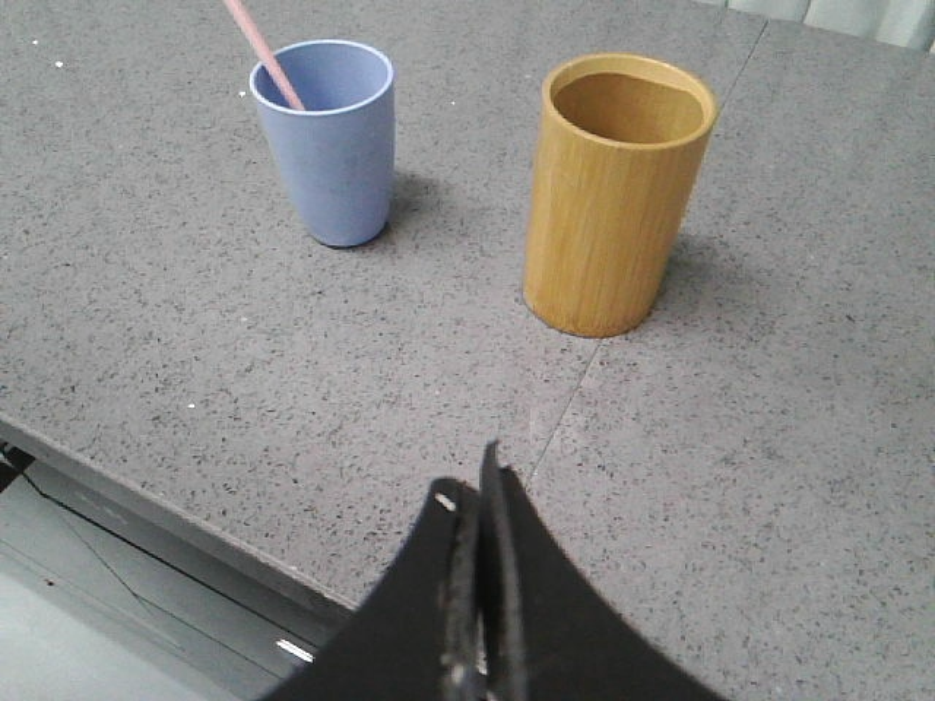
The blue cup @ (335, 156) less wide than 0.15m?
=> yes
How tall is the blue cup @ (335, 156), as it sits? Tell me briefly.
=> It stands 0.106m high.
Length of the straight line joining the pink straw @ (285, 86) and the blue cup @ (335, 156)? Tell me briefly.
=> About 0.053m.
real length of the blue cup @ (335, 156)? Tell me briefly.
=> Estimated 0.117m.
